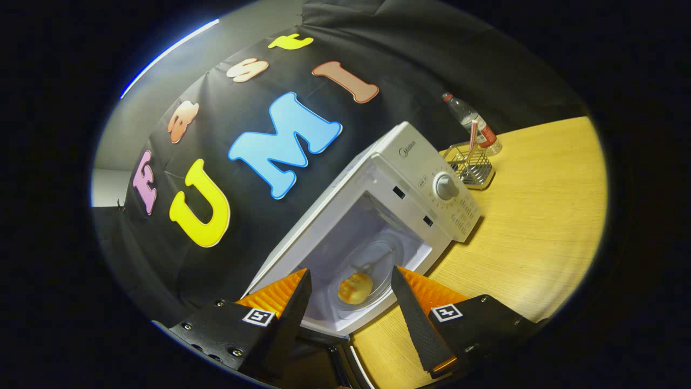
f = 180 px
(1) What depth does the camera see the surface at column 289, row 268 at? Answer in a sentence.
Solution: I'd estimate 19.9 centimetres.
(2) What depth does the camera see the white microwave at column 416, row 178 at? Answer in a sentence.
Solution: I'd estimate 20.6 centimetres.
(3) What depth does the camera see the surface at column 211, row 279 at? Answer in a sentence.
Solution: I'd estimate 46.4 centimetres.
(4) What depth does the camera see the surface at column 454, row 138 at? Answer in a sentence.
Solution: I'd estimate 60.0 centimetres.
(5) What depth does the camera see the surface at column 330, row 108 at? Answer in a sentence.
Solution: I'd estimate 54.1 centimetres.
(6) What depth does the camera see the surface at column 306, row 245 at? Answer in a sentence.
Solution: I'd estimate 20.0 centimetres.
(7) Measure how far the surface at column 330, row 108 and the surface at column 306, row 245 are from each other. Tell me briefly.
Solution: ~55.2 centimetres
(8) When you look at this photo, can you tell me which of the two, the surface at column 315, row 219 or the surface at column 433, row 81, is positioned farther away from the camera that took it? Answer in a sentence.
Solution: The more distant is the surface at column 433, row 81.
